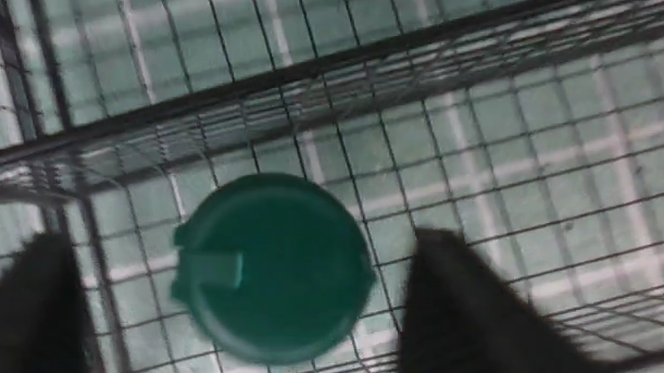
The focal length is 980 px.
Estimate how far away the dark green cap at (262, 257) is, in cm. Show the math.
True span ≈ 3.8 cm
Opposite edges: (210, 195), (336, 346)
Span in the image = √((336 - 210)² + (346 - 195)²) = 197 px
Depth = focal length × true span / span in the image = 980 × 3.8 / 197 = 18.9 cm
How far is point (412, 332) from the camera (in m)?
0.109
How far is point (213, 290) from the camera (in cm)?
19.0
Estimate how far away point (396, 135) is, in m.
0.325
